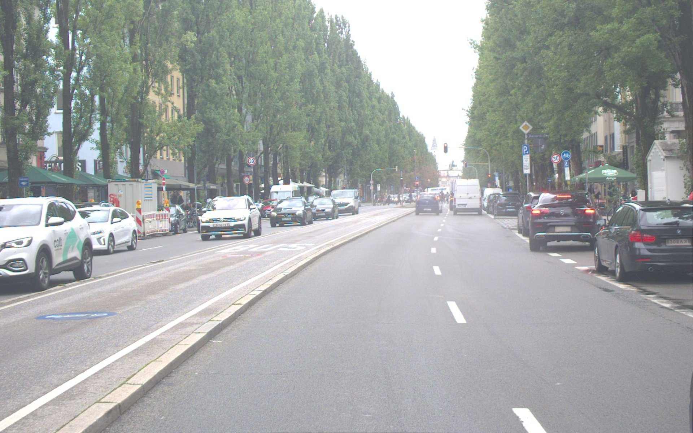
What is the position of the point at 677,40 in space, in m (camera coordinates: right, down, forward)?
(10.47, -5.35, 38.87)

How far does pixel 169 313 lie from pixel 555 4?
30057 millimetres

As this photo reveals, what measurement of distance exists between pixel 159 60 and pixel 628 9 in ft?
135

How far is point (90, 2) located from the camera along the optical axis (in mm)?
60697

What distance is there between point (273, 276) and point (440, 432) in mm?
13539

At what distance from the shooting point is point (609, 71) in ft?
137

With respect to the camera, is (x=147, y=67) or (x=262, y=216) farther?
(x=147, y=67)

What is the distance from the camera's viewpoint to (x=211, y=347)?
12.2 m

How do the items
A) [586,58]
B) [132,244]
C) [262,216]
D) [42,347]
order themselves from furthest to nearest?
[262,216]
[586,58]
[132,244]
[42,347]

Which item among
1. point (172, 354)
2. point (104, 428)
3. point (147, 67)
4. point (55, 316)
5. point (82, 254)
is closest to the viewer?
point (104, 428)

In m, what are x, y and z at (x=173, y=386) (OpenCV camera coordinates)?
(-1.35, 1.37, 9.77)

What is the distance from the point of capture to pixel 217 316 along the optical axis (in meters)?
14.4

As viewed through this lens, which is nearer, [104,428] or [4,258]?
[104,428]

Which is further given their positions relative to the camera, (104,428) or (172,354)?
(172,354)

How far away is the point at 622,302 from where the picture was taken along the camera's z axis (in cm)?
1759

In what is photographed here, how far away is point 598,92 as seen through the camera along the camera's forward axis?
50388 millimetres

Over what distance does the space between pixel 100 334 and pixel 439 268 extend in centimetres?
1270

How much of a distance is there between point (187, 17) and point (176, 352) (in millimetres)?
64324

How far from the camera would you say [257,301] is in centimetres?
1649

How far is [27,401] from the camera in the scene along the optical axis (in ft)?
28.6

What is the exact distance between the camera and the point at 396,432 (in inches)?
314

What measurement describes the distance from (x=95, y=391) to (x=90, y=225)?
15.1 m

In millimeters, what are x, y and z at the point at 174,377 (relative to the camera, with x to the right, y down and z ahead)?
(-1384, 1341, 10116)
